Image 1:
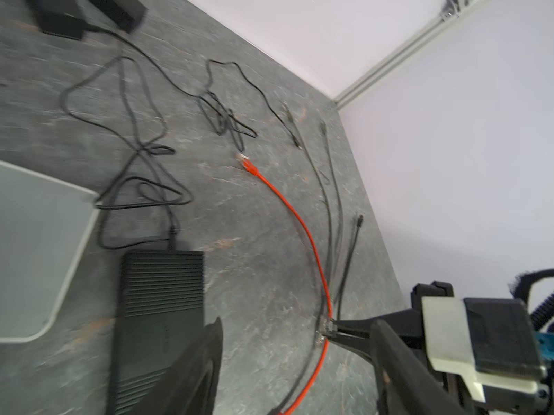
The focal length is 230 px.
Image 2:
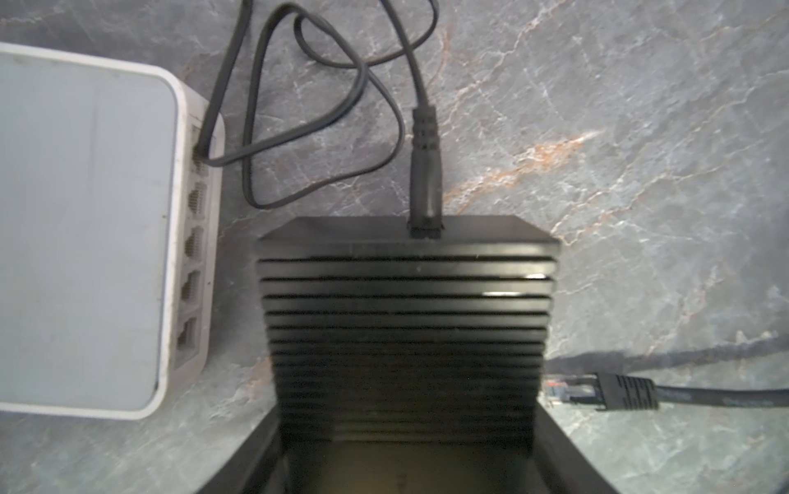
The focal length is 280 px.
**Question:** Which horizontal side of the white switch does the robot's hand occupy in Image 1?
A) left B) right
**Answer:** B)

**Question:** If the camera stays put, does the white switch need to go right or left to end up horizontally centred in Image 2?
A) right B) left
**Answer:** A)

